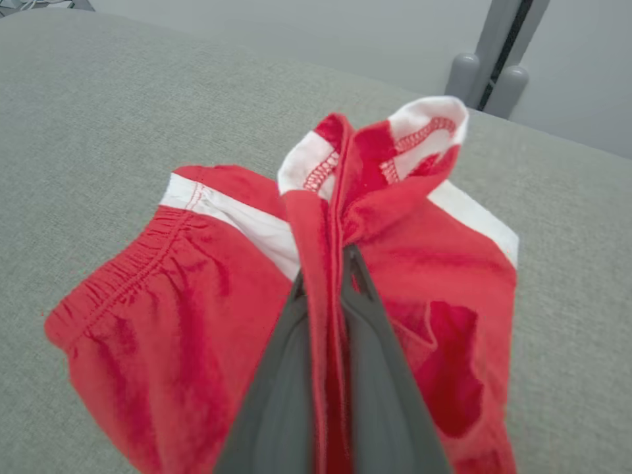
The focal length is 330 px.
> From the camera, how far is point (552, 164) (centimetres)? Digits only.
21.6
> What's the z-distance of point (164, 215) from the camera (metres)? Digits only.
0.165
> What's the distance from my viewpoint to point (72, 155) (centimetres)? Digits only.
24.7
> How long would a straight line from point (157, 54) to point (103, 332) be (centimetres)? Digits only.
29.3
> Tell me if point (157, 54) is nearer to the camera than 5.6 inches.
No
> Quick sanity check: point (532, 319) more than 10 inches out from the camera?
No
